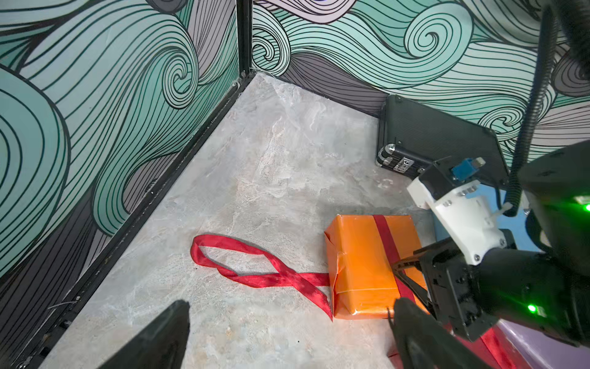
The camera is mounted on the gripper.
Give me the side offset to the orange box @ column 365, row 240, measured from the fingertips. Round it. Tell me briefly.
Best guess: 11 cm to the right.

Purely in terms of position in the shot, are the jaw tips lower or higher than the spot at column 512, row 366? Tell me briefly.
The jaw tips are higher in the shot.

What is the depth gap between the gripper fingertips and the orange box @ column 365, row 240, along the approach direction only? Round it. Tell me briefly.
Close to 18 cm.

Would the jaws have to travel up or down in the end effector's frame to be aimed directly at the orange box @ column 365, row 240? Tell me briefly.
Move the gripper down.

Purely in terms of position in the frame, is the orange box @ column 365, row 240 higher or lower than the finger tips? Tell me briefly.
In the frame, the orange box @ column 365, row 240 appears higher than the finger tips.

